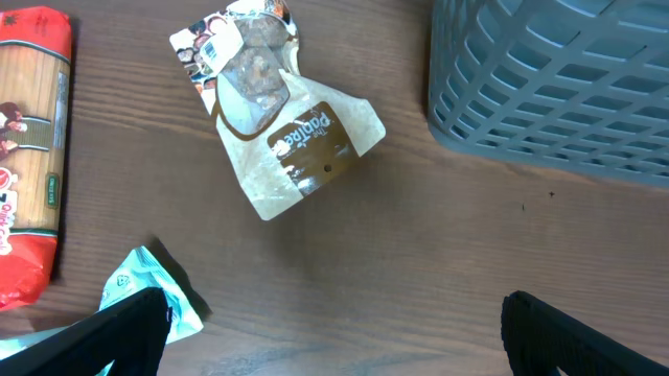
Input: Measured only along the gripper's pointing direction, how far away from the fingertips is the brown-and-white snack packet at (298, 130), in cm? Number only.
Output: 23.6
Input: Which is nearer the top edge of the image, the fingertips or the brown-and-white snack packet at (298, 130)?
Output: the brown-and-white snack packet at (298, 130)
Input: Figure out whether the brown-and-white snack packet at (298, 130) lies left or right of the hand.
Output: left
